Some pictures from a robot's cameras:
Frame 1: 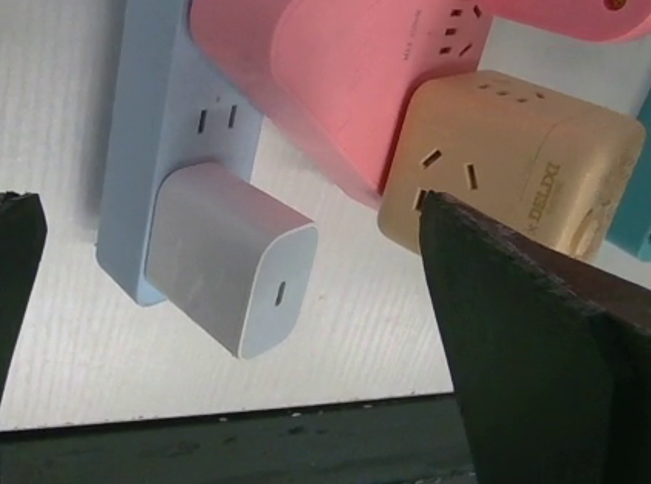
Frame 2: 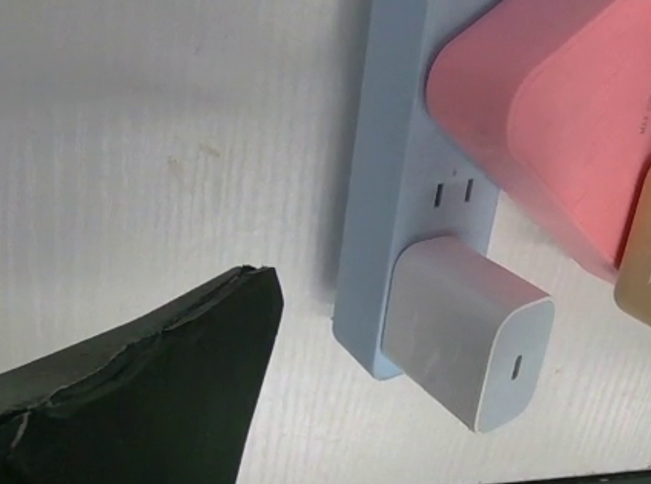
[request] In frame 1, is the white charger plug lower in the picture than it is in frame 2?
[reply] no
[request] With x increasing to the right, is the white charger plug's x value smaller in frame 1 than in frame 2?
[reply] yes
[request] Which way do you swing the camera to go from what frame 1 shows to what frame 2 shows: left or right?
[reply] left
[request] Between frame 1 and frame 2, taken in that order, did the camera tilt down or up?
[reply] up
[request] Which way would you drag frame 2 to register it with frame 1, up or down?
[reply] up
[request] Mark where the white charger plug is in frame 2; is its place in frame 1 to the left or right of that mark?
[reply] left
